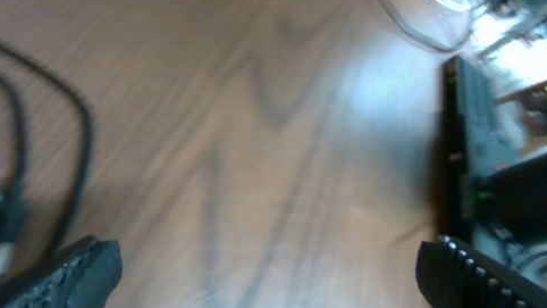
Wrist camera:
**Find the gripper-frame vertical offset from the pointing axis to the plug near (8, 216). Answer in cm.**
3.5 down

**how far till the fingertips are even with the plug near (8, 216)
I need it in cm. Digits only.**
5.8

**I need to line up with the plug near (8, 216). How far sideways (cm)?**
11.7 to the left

